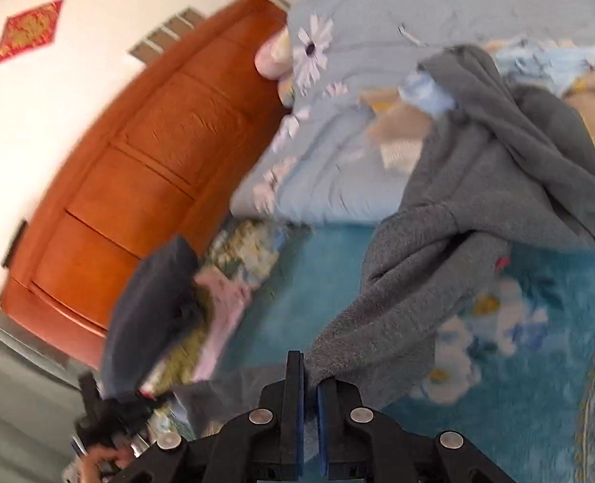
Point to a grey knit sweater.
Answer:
(458,252)

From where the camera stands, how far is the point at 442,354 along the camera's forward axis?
25.7 cm

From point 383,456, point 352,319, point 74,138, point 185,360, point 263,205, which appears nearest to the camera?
point 383,456

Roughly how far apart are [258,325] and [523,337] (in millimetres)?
432

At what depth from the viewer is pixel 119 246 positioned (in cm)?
81.0

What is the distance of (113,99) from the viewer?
32.61 inches

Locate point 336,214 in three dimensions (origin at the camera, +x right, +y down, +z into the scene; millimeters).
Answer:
(63, -45, 477)

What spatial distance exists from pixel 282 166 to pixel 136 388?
1.890 ft

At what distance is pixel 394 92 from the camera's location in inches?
19.05

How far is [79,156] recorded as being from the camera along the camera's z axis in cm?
75.8

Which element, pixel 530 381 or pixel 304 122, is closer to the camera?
pixel 530 381

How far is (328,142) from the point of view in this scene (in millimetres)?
584

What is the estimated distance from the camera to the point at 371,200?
16.39 inches

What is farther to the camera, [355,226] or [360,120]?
[360,120]

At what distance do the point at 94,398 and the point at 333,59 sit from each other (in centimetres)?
92.7

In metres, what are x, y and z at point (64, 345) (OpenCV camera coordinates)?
(-0.786, 0.309, 0.699)

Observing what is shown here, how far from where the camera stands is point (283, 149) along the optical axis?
776 millimetres

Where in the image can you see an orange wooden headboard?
[139,157]

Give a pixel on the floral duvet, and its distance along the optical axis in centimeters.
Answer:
[353,43], 65.7 centimeters

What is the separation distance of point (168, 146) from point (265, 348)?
2.530ft
